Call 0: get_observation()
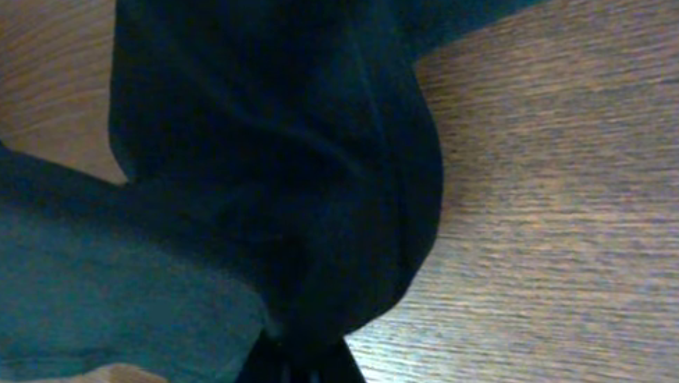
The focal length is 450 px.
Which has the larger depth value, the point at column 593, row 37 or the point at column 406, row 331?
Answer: The point at column 406, row 331.
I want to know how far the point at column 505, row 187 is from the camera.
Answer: 11.6 cm.
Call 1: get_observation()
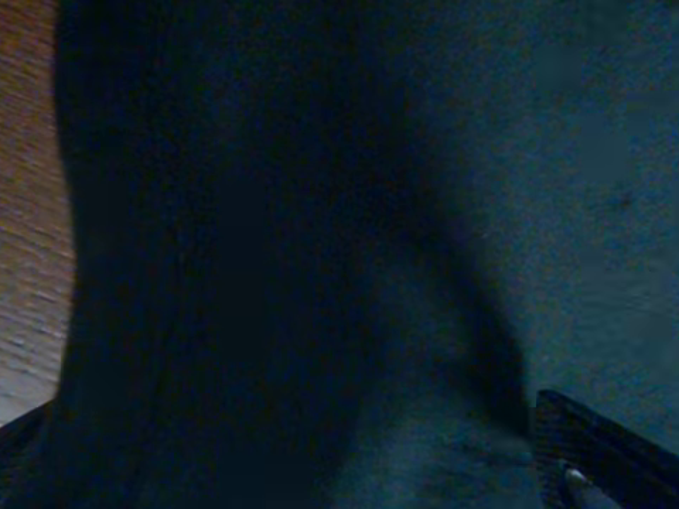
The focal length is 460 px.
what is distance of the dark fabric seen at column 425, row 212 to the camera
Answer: 9.8 cm.
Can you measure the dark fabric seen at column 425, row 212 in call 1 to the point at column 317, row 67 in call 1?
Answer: 3.7 cm.
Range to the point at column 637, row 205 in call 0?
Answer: 10.2 cm.
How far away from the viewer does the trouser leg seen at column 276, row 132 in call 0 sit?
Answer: 14.2 cm.
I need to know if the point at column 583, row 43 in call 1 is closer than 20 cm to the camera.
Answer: Yes.
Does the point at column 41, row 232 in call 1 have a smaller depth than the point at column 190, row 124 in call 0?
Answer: Yes.
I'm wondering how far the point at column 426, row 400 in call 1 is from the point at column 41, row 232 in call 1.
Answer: 8.9 cm.
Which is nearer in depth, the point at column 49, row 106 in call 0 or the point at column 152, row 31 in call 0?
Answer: The point at column 152, row 31 in call 0.
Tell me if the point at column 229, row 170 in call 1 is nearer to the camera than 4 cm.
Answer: No.
